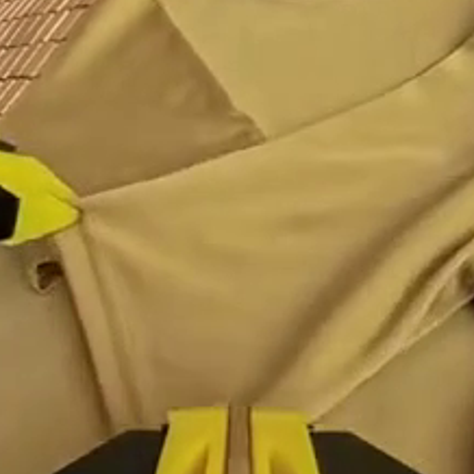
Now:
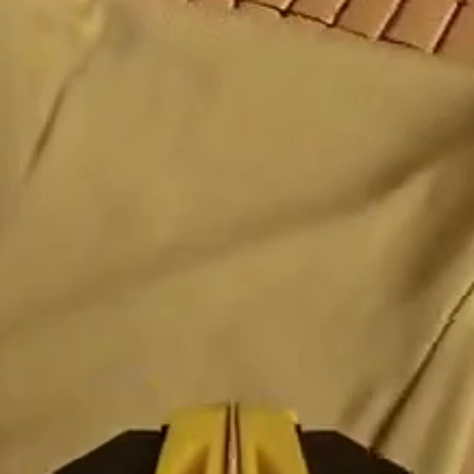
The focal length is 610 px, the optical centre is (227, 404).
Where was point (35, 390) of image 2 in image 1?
out of view
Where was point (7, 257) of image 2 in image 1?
out of view
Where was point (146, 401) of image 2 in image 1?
out of view
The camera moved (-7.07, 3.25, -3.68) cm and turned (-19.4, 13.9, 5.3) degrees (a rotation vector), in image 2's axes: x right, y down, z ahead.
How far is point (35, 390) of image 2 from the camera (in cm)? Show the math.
Match in image 1: out of view, so can't triangulate
Depth by eye ≈ 28.6 cm
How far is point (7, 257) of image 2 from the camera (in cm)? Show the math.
Match in image 1: out of view, so can't triangulate
Depth by eye ≈ 29.2 cm
